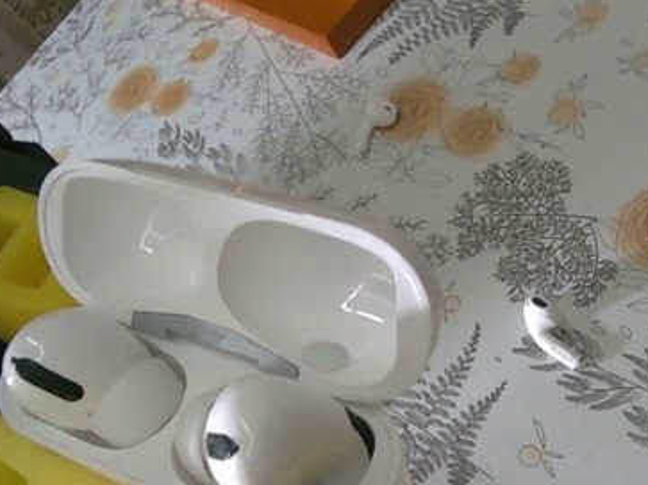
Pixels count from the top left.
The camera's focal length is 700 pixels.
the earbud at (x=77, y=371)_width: 1.5 centimetres
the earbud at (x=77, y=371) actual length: 2.2 centimetres
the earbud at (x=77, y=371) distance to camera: 8.5 centimetres
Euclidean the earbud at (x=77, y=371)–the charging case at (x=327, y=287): 3.3 centimetres
